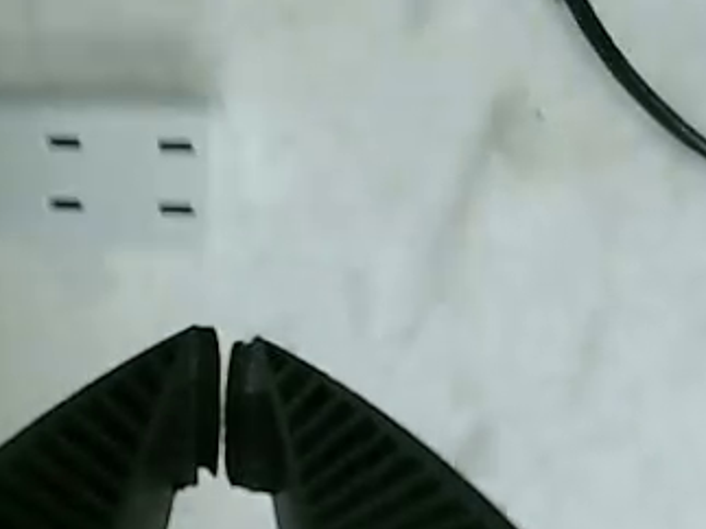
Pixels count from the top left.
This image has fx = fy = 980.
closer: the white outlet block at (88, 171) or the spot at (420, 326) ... the white outlet block at (88, 171)
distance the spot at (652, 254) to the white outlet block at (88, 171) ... 12.1 cm
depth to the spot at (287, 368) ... 12.8 cm
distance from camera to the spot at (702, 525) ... 23.4 cm
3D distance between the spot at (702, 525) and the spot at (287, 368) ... 14.5 cm
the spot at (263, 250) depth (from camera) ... 21.3 cm
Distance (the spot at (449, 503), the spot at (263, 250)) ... 11.9 cm
